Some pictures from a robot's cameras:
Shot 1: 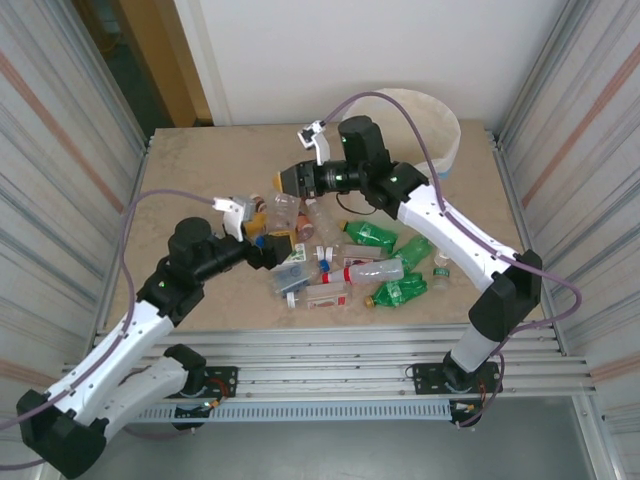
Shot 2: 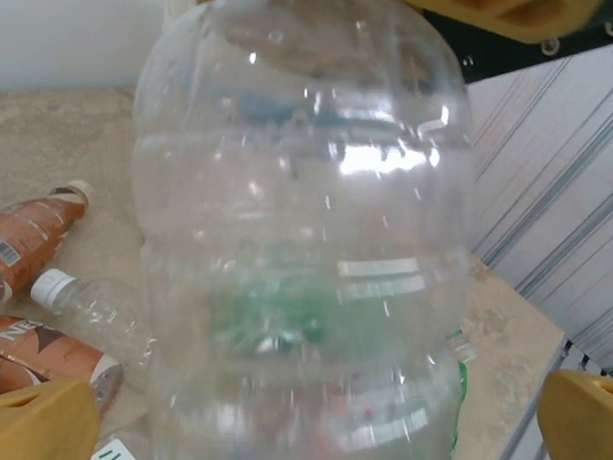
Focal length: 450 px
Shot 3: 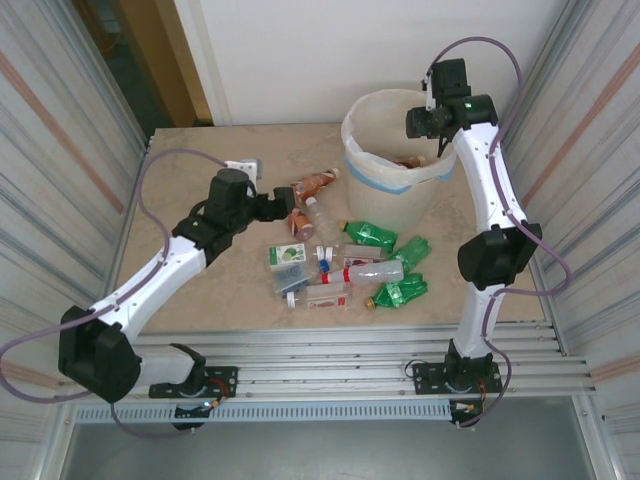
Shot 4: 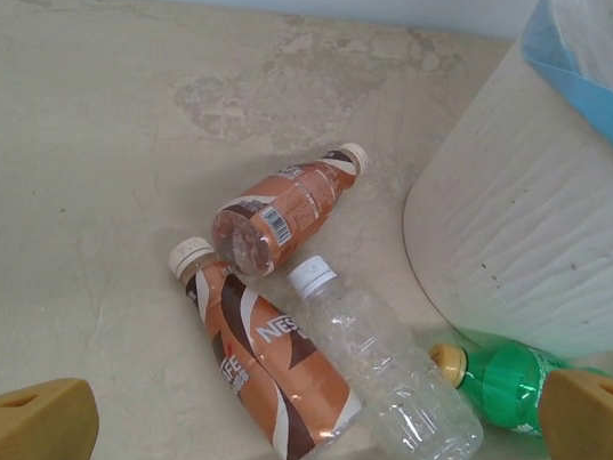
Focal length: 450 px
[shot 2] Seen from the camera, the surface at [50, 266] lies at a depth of 41.1 cm.
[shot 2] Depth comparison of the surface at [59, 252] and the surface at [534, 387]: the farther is the surface at [534, 387].
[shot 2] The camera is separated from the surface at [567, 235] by 69.4 cm.
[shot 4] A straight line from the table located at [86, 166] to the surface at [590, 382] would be 36.4 cm long.
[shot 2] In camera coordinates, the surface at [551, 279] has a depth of 72.3 cm.
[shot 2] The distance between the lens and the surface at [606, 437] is 7.2 cm.
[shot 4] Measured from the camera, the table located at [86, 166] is 35.4 cm away.
